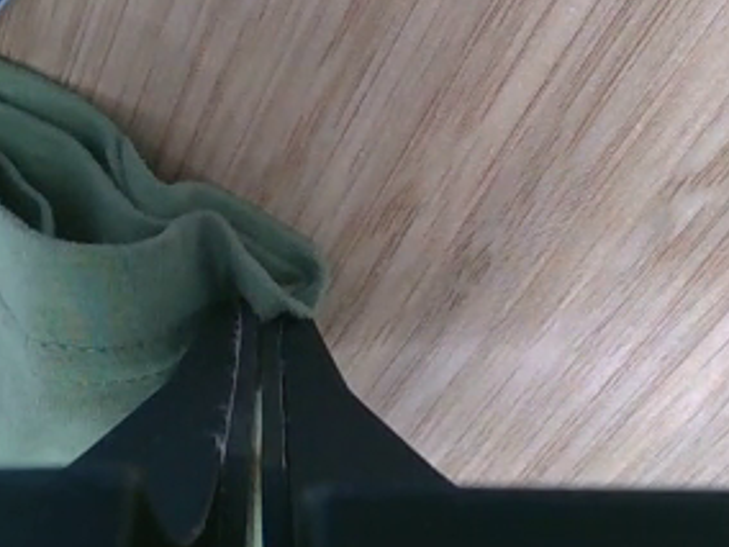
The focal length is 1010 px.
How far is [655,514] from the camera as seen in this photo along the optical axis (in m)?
0.036

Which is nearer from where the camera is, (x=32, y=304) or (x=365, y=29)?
(x=365, y=29)

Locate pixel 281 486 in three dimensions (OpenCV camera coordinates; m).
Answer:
(-0.007, 0.017, 0.084)

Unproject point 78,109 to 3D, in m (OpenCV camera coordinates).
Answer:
(-0.041, -0.023, 0.140)

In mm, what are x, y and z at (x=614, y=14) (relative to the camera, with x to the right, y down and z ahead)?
(29, -30, 118)

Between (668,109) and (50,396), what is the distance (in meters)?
0.100

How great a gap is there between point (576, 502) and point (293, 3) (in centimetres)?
10.1

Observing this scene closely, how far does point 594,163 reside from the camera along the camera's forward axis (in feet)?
0.419

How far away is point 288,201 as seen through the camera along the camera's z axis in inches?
5.57

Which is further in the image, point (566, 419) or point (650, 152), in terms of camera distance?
point (566, 419)

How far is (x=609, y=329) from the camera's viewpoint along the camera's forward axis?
13.9 cm

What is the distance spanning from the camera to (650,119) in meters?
0.123

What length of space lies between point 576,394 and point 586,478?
0.60 inches

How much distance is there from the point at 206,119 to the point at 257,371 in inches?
1.57

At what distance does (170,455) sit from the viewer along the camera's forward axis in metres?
0.089

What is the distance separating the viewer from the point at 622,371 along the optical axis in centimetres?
14.2

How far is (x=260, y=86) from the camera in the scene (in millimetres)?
133

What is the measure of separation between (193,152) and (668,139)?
0.063 m

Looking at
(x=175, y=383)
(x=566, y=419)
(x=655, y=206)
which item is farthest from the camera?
(x=566, y=419)

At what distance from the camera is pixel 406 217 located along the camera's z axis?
0.453 feet

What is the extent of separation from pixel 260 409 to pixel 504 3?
0.183ft

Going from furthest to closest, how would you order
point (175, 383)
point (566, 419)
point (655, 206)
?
1. point (566, 419)
2. point (655, 206)
3. point (175, 383)

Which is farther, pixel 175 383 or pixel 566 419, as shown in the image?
pixel 566 419
